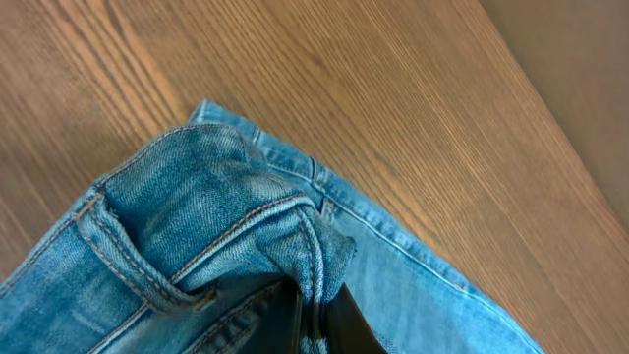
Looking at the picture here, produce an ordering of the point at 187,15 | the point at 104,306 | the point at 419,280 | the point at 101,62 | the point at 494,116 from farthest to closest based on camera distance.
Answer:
1. the point at 494,116
2. the point at 419,280
3. the point at 187,15
4. the point at 101,62
5. the point at 104,306

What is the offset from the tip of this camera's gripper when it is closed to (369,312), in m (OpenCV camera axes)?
(0.042, 0.070, 0.150)

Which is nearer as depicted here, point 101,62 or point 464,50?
point 101,62

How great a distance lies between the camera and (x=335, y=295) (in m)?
0.078

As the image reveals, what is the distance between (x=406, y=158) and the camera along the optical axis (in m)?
0.292

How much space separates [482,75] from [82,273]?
407 millimetres

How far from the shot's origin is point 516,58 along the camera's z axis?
1.293 ft

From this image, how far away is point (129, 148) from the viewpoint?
203 mm

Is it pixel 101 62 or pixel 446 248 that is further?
pixel 446 248

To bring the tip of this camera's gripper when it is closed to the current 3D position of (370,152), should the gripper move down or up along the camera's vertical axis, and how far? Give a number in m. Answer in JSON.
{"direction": "up", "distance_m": 0.056}

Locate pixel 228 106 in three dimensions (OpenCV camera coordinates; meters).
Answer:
(-0.065, -0.053, 0.236)

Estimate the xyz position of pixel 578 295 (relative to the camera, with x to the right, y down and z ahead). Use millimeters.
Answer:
(286, 128, 343)

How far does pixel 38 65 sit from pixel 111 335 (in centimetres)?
16.7

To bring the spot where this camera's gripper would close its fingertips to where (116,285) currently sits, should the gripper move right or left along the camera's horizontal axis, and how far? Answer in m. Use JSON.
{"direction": "left", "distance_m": 0.100}

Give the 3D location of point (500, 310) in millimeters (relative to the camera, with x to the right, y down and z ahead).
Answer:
(171, 122, 291)

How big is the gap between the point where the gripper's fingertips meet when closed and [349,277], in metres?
0.156

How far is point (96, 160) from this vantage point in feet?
0.638

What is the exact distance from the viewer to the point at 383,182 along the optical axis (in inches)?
10.84

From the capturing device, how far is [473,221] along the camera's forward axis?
306 mm

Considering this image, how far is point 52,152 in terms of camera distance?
0.187 meters

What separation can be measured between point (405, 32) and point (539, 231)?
0.256 meters

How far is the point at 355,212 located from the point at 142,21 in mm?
212

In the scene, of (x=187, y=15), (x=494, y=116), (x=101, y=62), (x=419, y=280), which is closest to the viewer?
(x=101, y=62)

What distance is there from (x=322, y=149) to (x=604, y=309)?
0.374 m

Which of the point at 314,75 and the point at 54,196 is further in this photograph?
the point at 314,75

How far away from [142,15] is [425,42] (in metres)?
0.268

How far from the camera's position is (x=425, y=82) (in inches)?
12.79
